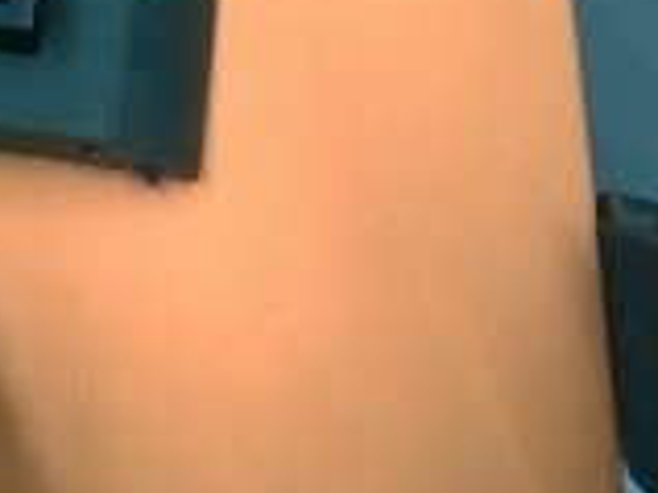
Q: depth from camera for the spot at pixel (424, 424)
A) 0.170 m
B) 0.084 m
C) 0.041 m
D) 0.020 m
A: B) 0.084 m
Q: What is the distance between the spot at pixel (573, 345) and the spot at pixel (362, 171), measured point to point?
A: 0.024 m
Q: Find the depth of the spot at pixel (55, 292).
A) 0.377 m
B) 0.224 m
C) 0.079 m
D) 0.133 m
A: C) 0.079 m
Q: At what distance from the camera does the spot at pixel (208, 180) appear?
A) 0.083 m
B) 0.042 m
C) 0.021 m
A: A) 0.083 m
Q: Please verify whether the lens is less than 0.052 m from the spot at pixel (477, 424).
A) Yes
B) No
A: B) No
